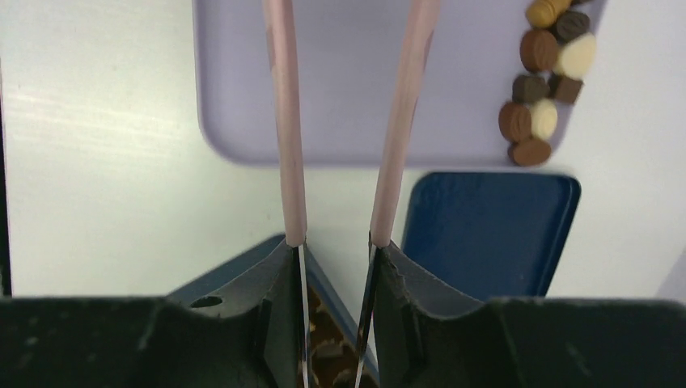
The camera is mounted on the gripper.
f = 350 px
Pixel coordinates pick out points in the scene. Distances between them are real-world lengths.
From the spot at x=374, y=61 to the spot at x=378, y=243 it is 17.8 cm.
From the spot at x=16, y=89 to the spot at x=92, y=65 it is 4.5 cm.
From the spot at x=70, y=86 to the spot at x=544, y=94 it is 34.3 cm.
